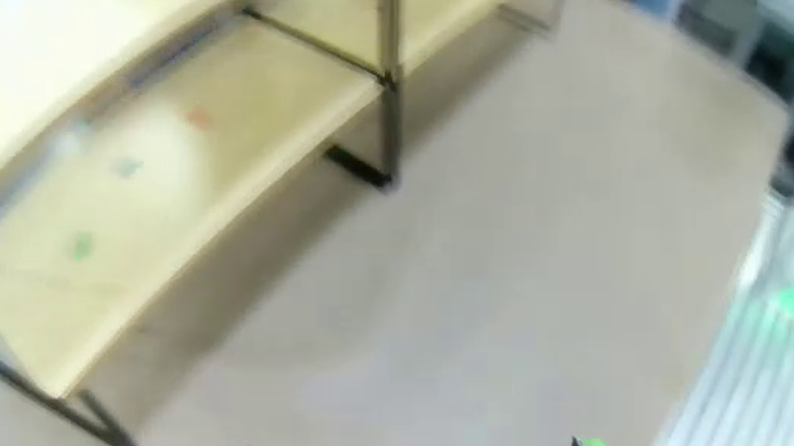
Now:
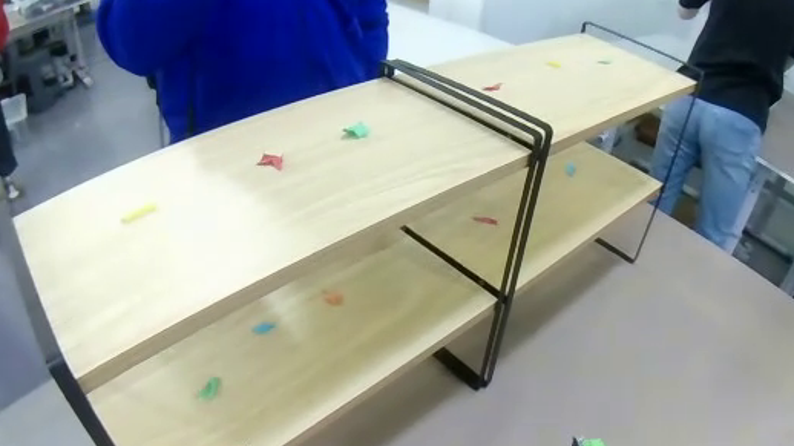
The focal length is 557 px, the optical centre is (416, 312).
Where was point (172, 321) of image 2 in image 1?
out of view
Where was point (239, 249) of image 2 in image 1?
[34, 87]
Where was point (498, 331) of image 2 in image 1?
[394, 120]
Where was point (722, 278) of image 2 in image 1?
[655, 49]
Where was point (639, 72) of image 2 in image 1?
out of view
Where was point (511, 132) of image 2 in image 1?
out of view
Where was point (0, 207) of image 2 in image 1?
out of view
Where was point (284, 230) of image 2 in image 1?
[81, 53]
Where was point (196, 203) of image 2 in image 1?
out of view
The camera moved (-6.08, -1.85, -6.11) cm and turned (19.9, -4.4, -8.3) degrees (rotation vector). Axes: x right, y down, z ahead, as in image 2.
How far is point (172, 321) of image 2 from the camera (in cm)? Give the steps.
Same point in image 1: out of view, so can't triangulate
Depth by eye ≈ 29.3 cm
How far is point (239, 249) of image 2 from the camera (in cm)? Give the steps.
Same point in image 1: (34, 87)
Lens distortion: too large to triangulate
Depth by eye ≈ 34.0 cm
